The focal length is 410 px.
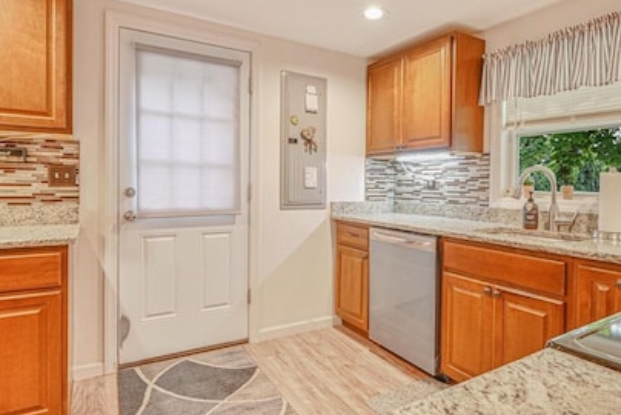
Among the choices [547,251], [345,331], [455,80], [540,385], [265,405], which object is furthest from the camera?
[345,331]

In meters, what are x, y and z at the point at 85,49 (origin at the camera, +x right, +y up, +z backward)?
(-1.28, 0.90, -2.37)

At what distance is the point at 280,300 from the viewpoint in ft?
9.99

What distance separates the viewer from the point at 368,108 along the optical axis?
3.30 m

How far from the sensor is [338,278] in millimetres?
3196

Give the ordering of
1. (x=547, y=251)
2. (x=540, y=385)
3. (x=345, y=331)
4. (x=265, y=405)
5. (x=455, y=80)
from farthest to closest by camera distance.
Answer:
(x=345, y=331), (x=455, y=80), (x=265, y=405), (x=547, y=251), (x=540, y=385)

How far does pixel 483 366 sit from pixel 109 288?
212cm

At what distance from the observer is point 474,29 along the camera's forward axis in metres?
2.66

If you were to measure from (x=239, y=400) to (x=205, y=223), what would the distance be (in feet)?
3.63

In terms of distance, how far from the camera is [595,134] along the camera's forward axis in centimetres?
224

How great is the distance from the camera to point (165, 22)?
2.55 meters

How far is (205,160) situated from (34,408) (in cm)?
153

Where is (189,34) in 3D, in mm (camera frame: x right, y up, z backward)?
(-765, 1110, -2617)

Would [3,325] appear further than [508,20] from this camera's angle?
No

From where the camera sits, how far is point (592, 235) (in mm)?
1998

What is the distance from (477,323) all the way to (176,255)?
72.1 inches

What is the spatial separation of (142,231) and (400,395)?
177 cm

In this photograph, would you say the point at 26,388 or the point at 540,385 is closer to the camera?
the point at 540,385

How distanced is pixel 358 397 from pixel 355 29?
2267 mm

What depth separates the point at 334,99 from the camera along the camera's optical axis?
125 inches

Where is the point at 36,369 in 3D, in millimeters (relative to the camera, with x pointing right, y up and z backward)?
(-1138, -672, -1803)

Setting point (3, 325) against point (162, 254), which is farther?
point (162, 254)

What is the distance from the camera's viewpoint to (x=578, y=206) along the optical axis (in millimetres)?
2217
